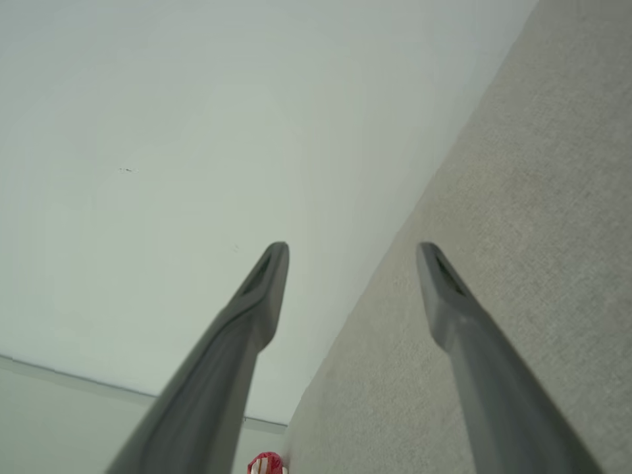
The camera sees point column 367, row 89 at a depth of 54.9 cm.
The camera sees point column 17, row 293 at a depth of 89.6 cm.
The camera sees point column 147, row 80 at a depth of 58.4 cm.
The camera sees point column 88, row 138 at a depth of 65.4 cm.
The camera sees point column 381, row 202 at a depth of 65.2 cm.
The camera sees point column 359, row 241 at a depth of 70.4 cm.
